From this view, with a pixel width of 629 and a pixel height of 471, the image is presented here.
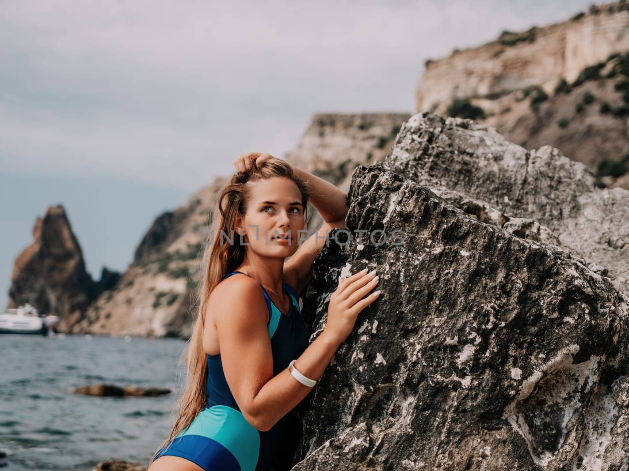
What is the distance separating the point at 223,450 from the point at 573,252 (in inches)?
93.2

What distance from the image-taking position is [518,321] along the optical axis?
2434 millimetres

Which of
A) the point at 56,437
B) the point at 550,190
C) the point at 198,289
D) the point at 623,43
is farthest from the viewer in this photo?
the point at 623,43

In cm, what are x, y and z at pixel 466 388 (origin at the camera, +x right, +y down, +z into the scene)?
(65, 65, 243)

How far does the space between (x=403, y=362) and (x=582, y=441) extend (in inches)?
33.6

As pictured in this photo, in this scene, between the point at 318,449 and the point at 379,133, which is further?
the point at 379,133

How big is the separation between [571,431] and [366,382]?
0.90 metres

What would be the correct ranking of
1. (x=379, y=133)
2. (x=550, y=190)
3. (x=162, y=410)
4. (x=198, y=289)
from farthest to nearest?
(x=379, y=133) → (x=162, y=410) → (x=550, y=190) → (x=198, y=289)

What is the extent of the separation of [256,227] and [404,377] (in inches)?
39.5

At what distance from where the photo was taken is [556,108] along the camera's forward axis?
42740mm

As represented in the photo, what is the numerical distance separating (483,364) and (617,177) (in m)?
31.0

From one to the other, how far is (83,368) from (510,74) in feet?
154

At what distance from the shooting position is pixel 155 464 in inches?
101

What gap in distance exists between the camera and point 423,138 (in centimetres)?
376

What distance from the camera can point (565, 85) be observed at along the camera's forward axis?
154ft

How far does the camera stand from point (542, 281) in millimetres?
2468

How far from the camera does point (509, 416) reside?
247cm

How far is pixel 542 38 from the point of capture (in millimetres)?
55342

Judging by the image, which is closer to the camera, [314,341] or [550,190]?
[314,341]

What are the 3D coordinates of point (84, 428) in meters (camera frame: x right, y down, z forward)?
(-5.03, 4.22, 12.27)

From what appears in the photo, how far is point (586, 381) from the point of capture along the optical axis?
8.18 feet

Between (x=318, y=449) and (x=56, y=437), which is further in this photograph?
(x=56, y=437)

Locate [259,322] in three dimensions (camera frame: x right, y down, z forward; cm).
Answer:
(-25, 39, 253)
